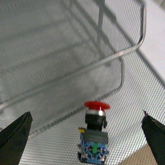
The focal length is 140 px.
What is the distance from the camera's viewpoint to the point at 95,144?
16.0cm

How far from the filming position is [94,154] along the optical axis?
15.6 cm

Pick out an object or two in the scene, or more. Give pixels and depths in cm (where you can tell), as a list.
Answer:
- button (95,137): 16.4 cm
- mesh (125,51)

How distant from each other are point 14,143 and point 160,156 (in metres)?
0.09

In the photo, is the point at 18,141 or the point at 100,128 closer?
the point at 18,141

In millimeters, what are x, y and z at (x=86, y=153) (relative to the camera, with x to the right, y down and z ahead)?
(5, 82, 157)

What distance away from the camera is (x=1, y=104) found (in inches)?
6.31

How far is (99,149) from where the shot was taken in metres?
0.16

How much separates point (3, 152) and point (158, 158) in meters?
0.09

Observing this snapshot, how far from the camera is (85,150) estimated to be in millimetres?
158

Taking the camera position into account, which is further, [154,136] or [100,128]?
[100,128]

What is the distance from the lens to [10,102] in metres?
0.16

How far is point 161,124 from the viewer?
9.1cm

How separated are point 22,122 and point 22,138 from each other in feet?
0.04

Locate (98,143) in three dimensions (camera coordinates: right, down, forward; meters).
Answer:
(0.019, 0.072, 0.161)

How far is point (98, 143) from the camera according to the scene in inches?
6.33

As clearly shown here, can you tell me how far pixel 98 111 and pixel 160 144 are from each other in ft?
0.35
